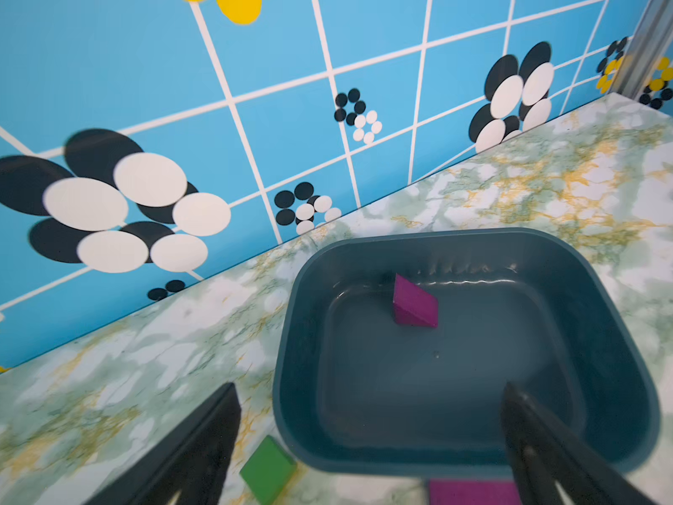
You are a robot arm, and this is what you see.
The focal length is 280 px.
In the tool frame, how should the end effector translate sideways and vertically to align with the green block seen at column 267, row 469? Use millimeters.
You'd move 73 mm left and 156 mm down.
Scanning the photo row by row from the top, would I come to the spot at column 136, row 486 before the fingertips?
No.
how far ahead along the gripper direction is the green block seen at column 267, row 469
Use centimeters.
Looks like 5.4 cm.
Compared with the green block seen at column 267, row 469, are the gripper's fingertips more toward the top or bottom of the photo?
The gripper's fingertips are nearer the top of the photo than the green block seen at column 267, row 469.
